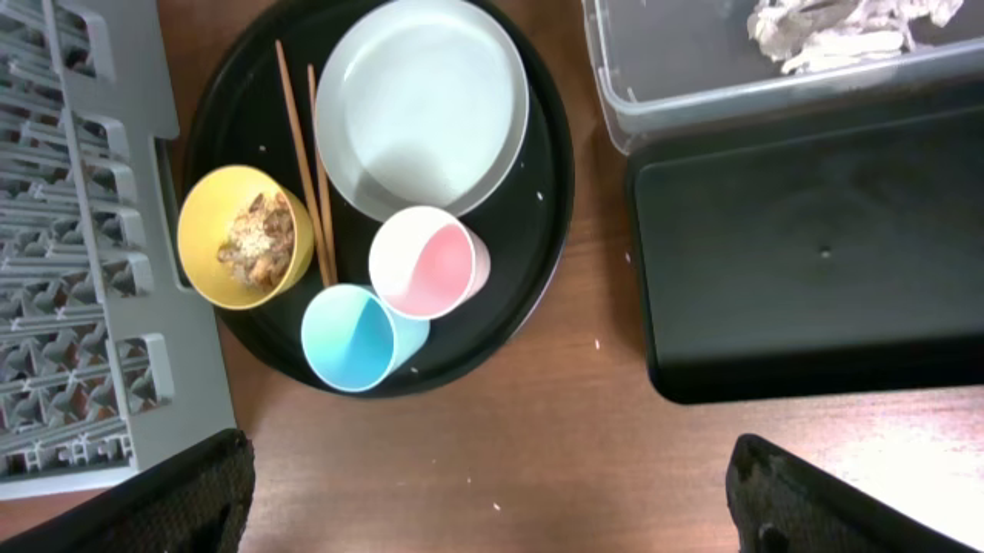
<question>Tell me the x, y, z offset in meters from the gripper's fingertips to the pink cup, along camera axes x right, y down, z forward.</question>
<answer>(-0.044, -0.051, 0.277)</answer>
